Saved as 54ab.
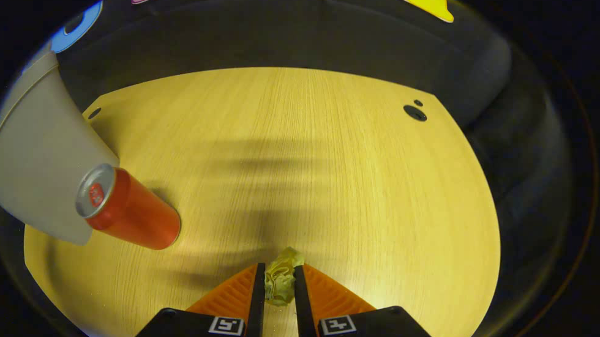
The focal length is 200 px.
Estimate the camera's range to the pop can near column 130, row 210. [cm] About 11.4 cm from the camera.
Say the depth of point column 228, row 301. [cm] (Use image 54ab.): It's roughly 7.5 cm from the lens.
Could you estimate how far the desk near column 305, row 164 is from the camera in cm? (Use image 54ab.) The depth is 25.5 cm.
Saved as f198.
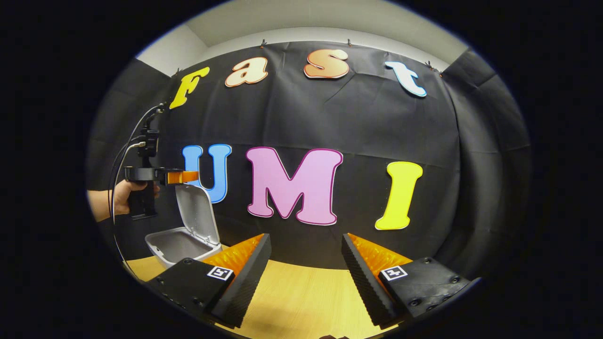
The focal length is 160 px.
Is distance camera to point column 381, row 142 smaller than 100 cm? Yep
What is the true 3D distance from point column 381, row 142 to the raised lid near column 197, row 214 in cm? approx 61.4 cm
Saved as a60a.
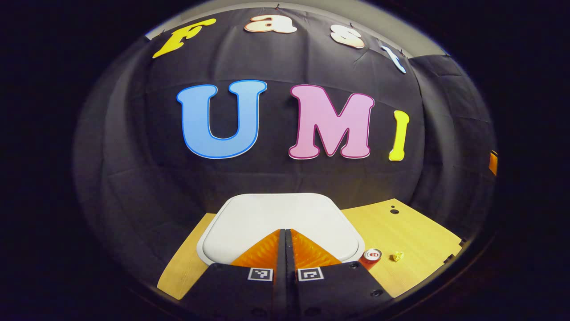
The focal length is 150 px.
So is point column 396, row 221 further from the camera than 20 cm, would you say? Yep
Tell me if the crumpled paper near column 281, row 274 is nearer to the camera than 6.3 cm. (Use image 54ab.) Nope
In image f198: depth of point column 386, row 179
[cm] The depth is 45.0 cm.
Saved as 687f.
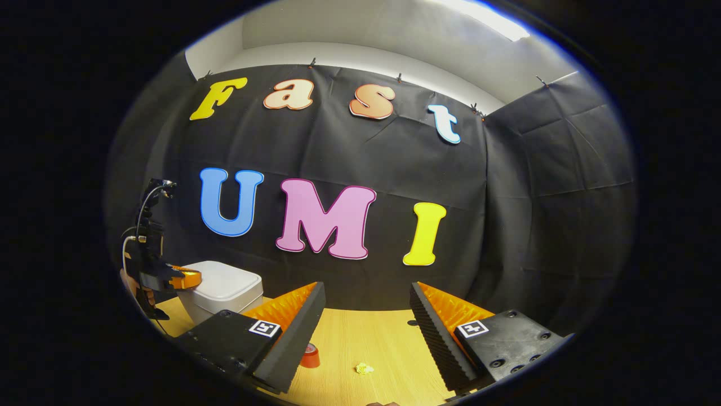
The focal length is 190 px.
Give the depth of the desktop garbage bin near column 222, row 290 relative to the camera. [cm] Approximately 23.8 cm.
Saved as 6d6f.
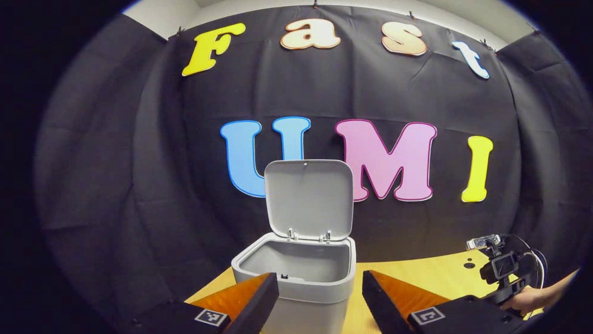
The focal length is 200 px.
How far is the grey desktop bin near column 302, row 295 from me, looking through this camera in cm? 23.0 cm, roughly.
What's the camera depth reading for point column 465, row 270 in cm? That's 42.4 cm.
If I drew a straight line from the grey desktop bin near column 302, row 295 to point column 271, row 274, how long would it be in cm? About 15.4 cm.
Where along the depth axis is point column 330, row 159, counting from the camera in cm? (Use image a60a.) It's about 54.8 cm away.
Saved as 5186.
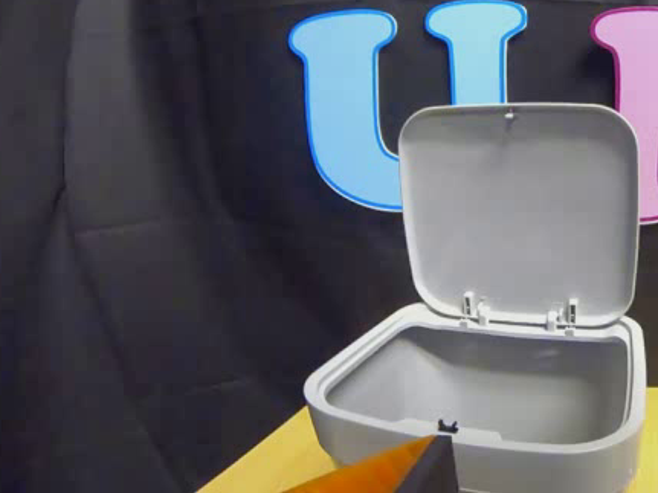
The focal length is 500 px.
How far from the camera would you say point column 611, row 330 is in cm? Depth: 35.0 cm.
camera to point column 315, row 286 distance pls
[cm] Looks like 82.6 cm.
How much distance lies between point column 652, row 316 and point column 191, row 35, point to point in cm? They're about 91.4 cm apart.
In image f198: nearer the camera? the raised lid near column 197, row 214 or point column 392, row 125 The raised lid near column 197, row 214 is closer.
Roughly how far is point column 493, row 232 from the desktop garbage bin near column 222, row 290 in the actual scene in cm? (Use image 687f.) Approximately 102.4 cm.
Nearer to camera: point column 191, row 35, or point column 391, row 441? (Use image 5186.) Closer: point column 391, row 441
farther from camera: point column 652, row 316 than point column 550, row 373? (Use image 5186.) Yep
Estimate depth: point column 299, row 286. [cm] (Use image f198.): Looks like 45.5 cm.
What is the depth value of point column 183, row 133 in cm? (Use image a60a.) Approximately 42.6 cm.
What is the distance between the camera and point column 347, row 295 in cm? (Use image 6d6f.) 23.3 cm from the camera.
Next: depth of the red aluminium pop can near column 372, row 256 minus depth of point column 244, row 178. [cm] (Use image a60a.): My estimate is -28.8 cm.
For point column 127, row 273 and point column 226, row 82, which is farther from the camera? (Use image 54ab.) My answer is point column 226, row 82.
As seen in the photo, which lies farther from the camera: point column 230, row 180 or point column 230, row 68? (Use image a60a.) point column 230, row 180
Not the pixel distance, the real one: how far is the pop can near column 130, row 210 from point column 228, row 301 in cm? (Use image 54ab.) Roughly 11.9 cm in a straight line.
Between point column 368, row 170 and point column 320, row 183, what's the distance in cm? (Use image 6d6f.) Straight line: 27.8 cm.
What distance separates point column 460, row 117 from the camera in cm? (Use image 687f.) It's roughly 79.8 cm from the lens.
